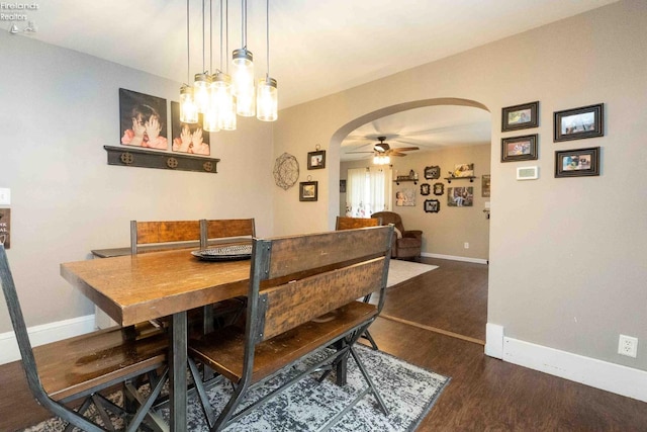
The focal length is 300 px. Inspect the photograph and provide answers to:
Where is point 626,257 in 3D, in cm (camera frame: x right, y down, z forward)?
(175, 24, 173)

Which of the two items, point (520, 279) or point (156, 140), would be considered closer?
point (520, 279)

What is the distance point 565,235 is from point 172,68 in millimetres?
3266

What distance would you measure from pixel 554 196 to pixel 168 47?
9.58ft

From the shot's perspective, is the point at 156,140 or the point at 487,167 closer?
the point at 156,140

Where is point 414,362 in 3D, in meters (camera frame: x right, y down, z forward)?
(0.62, 1.00, 2.04)

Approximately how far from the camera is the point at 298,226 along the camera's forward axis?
3.52m

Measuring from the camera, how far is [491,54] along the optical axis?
217cm

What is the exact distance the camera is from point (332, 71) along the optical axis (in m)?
2.66

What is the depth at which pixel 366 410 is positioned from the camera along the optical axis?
154cm

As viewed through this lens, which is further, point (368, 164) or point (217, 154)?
point (368, 164)

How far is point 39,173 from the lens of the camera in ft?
7.14

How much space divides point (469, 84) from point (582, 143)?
857 millimetres

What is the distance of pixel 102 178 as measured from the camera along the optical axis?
2.46 meters

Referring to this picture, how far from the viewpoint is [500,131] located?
214 centimetres

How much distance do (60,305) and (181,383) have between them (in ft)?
6.62

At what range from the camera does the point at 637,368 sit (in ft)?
5.54

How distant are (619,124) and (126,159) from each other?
3.51 metres

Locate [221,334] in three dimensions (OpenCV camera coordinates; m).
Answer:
(-0.43, 0.50, 1.25)

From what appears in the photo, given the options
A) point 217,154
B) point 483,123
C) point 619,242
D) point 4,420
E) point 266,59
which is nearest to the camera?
point 4,420

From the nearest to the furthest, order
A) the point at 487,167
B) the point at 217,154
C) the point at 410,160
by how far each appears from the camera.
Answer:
the point at 217,154 → the point at 487,167 → the point at 410,160

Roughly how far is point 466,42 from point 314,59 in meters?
1.15

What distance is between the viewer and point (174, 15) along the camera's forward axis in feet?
6.13
